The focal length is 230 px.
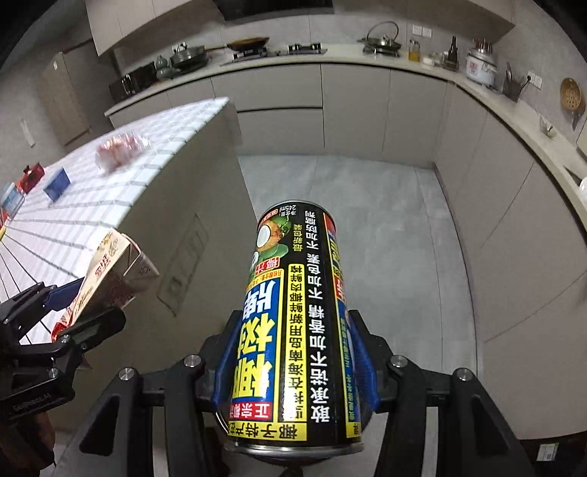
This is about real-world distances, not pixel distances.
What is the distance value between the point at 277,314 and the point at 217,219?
0.49 metres

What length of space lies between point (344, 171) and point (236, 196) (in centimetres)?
117.5

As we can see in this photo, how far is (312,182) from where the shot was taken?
1563mm

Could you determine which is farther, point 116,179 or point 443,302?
point 443,302

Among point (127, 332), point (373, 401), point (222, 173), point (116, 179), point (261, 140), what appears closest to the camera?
point (373, 401)

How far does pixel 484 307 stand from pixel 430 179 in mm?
1063

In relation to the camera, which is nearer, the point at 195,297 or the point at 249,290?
the point at 249,290

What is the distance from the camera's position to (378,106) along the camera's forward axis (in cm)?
129.9

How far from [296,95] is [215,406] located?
1.66 m

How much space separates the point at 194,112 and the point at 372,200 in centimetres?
121.1

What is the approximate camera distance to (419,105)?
3.910ft

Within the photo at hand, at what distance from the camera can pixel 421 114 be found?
1.24m

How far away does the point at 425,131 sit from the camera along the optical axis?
132.7 centimetres

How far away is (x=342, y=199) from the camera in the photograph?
143.8 cm

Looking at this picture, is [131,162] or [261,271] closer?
[261,271]

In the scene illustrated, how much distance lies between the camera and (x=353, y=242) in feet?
4.02

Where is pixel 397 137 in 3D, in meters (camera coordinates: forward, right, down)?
(1.439, 0.730, -0.731)

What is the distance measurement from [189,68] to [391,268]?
2.09m

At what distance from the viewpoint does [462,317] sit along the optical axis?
88.8 cm

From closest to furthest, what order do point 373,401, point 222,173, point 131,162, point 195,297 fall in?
point 373,401 < point 131,162 < point 195,297 < point 222,173

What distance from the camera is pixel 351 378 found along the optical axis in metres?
0.08

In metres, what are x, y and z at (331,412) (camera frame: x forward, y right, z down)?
(0.061, 0.013, 0.057)

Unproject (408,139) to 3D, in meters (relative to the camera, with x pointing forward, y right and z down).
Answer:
(1.427, 0.810, -0.721)
